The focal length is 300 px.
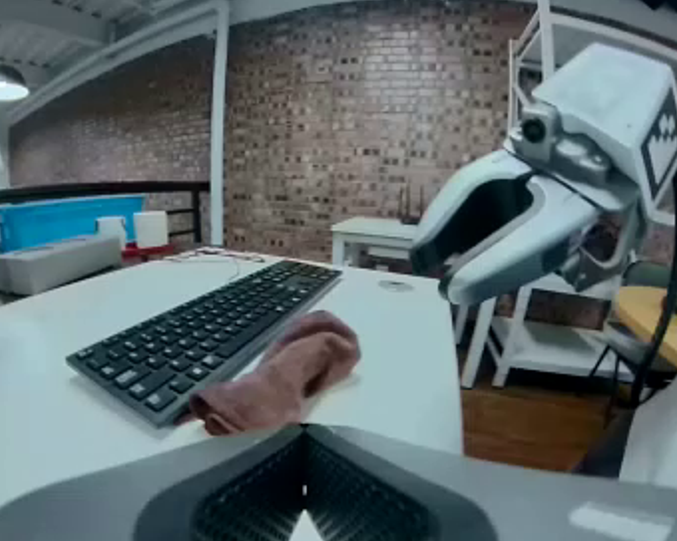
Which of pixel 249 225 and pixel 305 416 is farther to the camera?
pixel 249 225

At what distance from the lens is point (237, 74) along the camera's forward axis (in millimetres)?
2381

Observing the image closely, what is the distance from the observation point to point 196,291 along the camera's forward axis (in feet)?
1.410

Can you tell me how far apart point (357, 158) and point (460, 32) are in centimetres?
120.2

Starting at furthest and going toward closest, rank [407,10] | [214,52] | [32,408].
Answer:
[214,52]
[407,10]
[32,408]

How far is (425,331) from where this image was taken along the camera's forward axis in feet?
1.127

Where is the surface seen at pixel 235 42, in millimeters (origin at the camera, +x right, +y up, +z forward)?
(-904, 2165, 2332)

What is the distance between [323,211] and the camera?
2.337m

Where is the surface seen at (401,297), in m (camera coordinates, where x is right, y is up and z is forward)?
(0.096, -0.041, 0.456)

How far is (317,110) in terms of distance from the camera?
7.270 feet

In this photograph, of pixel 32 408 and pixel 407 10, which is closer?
pixel 32 408

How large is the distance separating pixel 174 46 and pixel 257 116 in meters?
1.597

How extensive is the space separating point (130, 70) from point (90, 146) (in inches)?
51.42

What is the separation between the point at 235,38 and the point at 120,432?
128.83 inches

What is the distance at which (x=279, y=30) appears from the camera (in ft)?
7.190

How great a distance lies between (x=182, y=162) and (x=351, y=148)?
1817 mm

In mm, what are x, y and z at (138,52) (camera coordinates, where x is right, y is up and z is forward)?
(-2328, 2689, 2687)

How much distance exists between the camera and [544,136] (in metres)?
0.167

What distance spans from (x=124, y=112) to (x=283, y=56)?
2359mm

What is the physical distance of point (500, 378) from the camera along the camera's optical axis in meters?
1.393

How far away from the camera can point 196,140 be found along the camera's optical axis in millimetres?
2660

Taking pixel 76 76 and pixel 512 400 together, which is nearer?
pixel 512 400

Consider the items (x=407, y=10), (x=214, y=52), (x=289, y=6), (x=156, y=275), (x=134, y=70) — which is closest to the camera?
(x=156, y=275)
